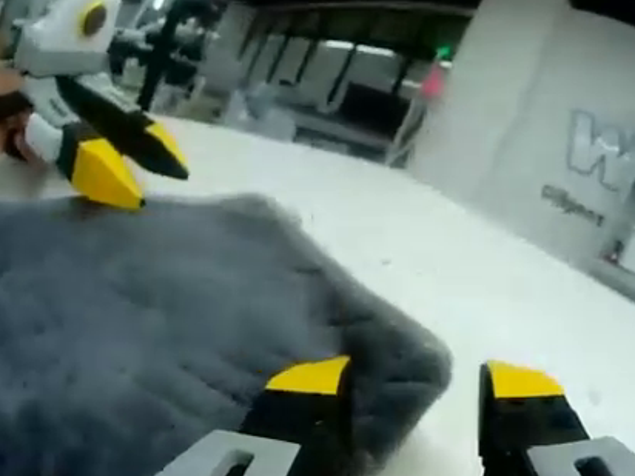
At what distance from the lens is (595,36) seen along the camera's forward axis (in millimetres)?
1467

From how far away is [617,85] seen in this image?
1.44m

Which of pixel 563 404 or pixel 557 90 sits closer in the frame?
pixel 563 404

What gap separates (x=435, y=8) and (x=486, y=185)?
229.6cm

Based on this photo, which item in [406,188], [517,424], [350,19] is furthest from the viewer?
[350,19]

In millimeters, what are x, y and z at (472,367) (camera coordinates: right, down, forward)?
(99, 91, 190)

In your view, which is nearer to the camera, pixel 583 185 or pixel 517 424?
pixel 517 424

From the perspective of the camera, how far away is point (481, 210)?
2357 mm

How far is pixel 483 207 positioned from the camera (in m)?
2.35

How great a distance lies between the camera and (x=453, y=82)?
7.762ft

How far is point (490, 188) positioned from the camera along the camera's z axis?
2.28 meters

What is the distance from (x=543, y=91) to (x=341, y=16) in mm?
3322

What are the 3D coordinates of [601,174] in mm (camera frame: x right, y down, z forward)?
(1990, -430, 1632)

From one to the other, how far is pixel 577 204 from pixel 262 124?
7.733ft

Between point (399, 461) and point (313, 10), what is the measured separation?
5633 millimetres

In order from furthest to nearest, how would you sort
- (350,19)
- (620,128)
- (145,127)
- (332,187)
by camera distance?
(350,19) > (620,128) > (332,187) > (145,127)

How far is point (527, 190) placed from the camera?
206.9 cm

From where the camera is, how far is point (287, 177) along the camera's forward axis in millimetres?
470

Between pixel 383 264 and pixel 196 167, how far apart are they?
0.815 ft

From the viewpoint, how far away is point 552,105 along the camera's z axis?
183.3 centimetres

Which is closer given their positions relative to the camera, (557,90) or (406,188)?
(406,188)

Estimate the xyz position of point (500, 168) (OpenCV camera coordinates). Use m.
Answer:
(1.402, -0.538, 2.202)

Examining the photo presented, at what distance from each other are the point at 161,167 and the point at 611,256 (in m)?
2.20
